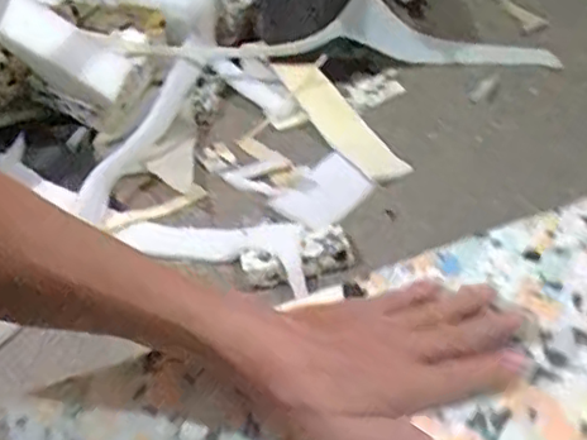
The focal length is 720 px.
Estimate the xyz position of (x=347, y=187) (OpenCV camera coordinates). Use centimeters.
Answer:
(5.7, -3.4, 76.5)

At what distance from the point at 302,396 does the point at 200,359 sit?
6.3 cm

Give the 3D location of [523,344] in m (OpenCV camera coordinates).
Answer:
(0.142, 0.077, 0.444)

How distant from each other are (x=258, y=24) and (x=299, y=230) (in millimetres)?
334

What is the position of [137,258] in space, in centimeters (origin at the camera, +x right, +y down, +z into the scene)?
(-9.0, 2.2, 41.7)

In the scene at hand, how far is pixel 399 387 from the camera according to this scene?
40.9 centimetres

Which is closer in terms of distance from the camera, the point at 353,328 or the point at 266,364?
the point at 266,364

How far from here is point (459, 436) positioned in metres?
0.406

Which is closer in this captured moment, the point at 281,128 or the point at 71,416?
the point at 71,416

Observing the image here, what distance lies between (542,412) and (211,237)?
381 mm

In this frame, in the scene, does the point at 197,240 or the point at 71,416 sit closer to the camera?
the point at 71,416

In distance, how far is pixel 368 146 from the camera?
31.42 inches

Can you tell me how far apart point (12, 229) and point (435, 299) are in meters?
0.258

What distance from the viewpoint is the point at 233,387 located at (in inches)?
15.82

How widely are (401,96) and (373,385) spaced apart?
0.550 meters

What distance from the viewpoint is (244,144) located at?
2.654 ft

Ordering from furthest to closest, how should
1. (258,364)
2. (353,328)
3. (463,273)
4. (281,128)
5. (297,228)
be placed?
(281,128)
(297,228)
(463,273)
(353,328)
(258,364)

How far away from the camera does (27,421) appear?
0.433 metres

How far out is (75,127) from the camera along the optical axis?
82.2 cm

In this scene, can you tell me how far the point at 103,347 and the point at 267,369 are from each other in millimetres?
305

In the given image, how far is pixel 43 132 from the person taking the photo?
2.752 feet

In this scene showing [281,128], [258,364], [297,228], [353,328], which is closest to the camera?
[258,364]

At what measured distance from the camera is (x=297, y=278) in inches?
25.38
